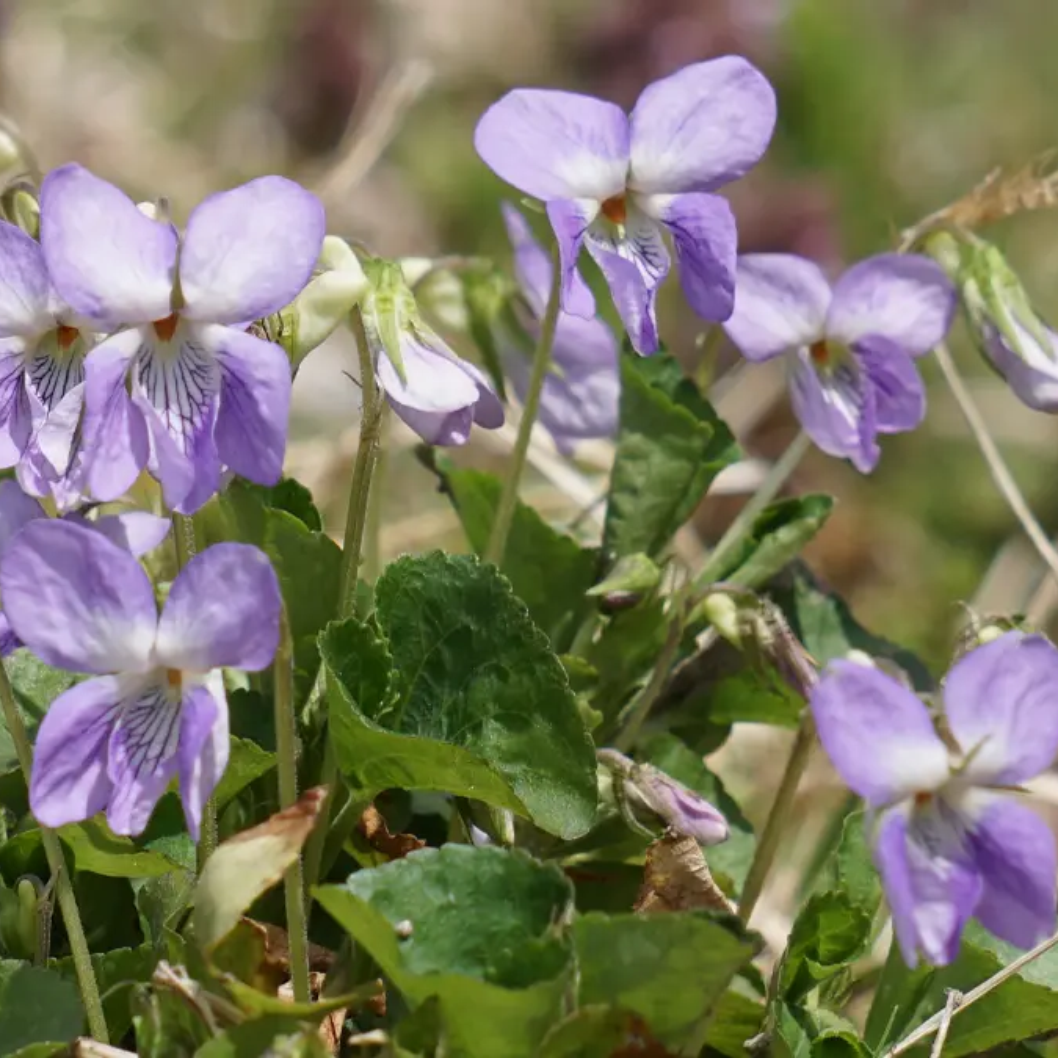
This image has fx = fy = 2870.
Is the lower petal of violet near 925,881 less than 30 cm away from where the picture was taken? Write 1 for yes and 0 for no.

1

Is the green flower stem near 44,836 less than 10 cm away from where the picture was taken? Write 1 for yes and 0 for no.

0

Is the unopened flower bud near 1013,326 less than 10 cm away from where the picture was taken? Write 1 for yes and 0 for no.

0

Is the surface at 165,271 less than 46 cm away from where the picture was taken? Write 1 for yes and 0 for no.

1

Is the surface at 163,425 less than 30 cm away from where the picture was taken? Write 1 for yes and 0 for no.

1

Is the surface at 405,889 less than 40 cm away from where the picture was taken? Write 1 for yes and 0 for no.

1

